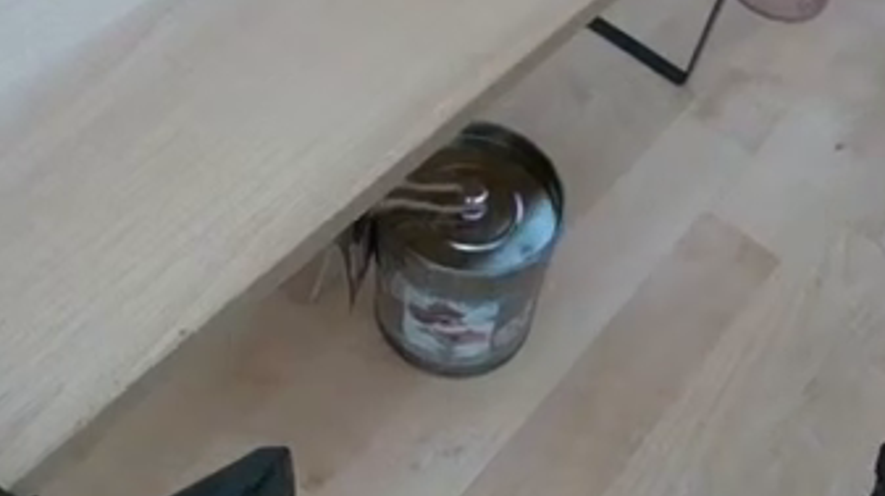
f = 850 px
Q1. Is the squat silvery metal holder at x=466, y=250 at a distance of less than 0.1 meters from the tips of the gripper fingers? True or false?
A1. False

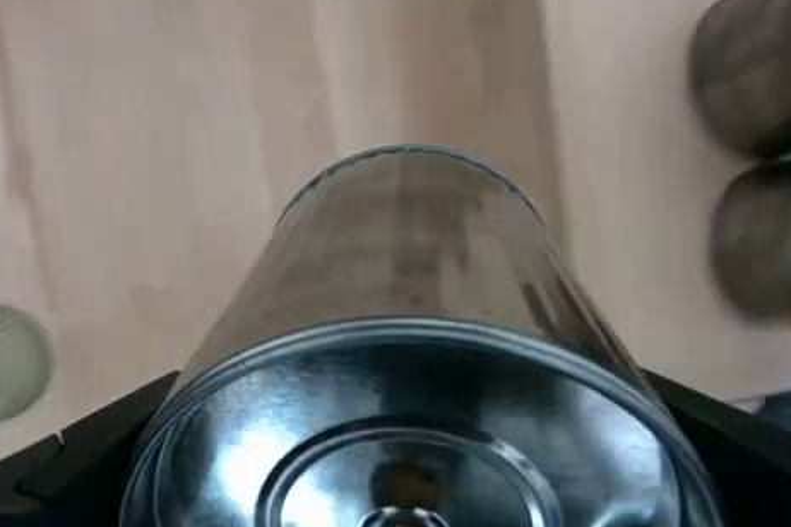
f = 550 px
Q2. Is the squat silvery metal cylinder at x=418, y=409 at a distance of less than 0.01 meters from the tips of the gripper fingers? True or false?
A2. False

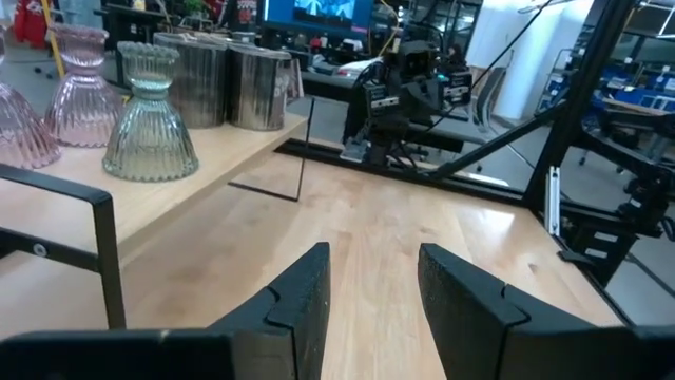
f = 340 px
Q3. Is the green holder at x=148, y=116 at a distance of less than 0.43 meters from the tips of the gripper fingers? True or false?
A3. True

